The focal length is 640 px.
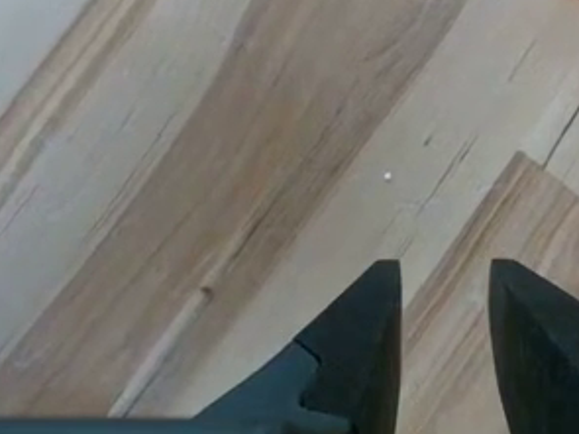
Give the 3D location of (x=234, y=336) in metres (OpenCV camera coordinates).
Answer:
(-0.012, 0.028, 0.154)

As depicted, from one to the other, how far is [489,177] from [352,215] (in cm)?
3.5

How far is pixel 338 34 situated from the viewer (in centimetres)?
14.6

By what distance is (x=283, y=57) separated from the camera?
146mm

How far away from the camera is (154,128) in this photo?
0.147 meters

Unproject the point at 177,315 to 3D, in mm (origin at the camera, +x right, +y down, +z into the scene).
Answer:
(-25, 22, 153)

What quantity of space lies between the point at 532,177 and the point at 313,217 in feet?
0.183

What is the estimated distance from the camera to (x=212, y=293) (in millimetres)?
153

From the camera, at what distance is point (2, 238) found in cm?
14.9

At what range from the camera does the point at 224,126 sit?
148 millimetres

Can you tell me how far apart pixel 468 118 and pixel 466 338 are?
0.181 feet

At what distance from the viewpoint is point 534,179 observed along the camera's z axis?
0.153m

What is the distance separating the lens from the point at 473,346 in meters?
0.157

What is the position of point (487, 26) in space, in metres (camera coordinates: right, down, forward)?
(0.048, -0.046, 0.147)

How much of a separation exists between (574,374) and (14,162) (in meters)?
0.124

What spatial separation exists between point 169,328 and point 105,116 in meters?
0.050

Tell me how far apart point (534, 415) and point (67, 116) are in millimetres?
114

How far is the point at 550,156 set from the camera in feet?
0.498
